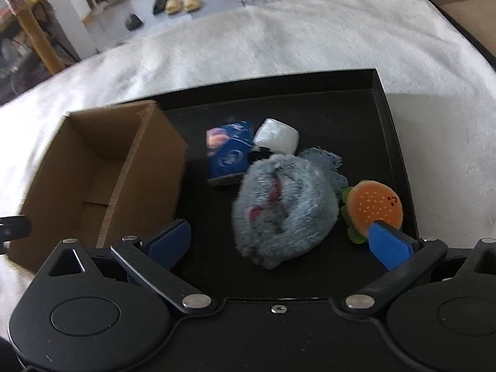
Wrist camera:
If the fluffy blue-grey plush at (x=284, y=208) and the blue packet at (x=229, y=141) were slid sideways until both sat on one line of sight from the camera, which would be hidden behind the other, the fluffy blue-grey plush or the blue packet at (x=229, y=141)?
The blue packet
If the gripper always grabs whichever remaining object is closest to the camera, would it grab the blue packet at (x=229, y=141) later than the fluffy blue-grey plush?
Yes
